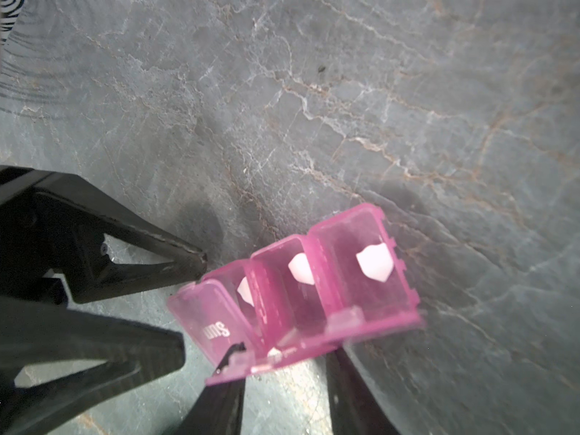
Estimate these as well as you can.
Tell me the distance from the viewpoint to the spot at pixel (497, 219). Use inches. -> 4 inches.
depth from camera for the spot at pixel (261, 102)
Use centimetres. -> 13 centimetres.
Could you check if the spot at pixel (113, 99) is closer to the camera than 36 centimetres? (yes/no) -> Yes.
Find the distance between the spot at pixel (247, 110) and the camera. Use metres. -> 0.14 metres.
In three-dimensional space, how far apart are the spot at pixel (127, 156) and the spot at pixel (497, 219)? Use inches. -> 9 inches.
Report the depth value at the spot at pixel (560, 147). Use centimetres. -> 9 centimetres.
